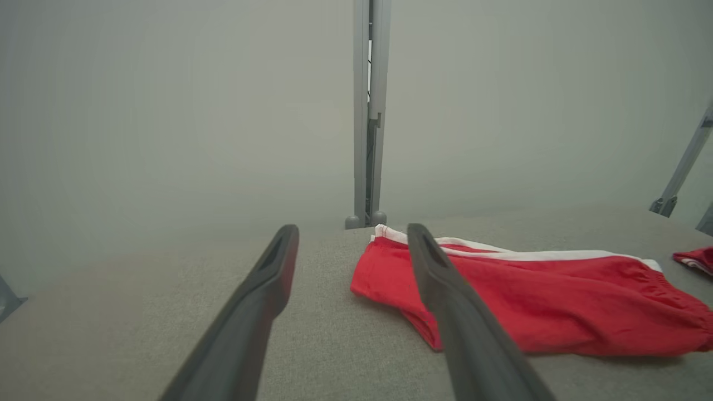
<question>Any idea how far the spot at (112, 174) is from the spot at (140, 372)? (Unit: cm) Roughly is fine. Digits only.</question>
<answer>56</answer>
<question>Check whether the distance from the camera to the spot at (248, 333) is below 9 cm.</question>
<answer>Yes</answer>
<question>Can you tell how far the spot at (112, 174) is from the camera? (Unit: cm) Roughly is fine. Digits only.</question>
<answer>60</answer>
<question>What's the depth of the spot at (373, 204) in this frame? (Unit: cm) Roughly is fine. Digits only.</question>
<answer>76</answer>
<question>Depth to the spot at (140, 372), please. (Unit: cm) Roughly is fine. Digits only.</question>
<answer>23</answer>
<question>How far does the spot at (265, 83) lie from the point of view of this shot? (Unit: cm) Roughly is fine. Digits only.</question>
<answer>56</answer>
